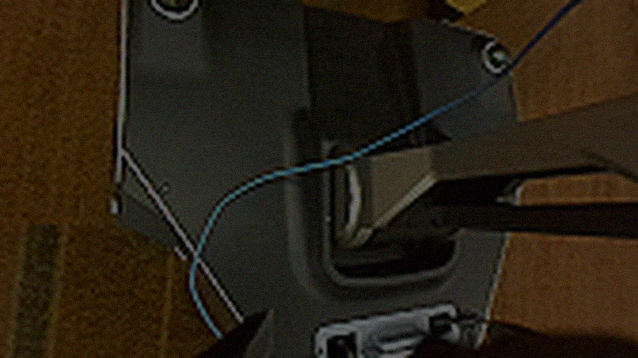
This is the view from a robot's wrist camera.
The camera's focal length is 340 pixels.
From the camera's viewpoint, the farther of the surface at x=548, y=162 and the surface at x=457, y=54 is the surface at x=457, y=54.
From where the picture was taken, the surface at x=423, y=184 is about 31.0 cm away.
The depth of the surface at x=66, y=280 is 59.2 cm.
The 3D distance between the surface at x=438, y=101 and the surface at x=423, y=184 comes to 29.0 cm.
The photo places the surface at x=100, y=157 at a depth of 62.2 cm.
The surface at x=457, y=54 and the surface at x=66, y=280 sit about 76.9 cm from each other.
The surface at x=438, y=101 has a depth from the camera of 55.1 cm.
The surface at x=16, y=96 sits 58.3 cm from the camera.
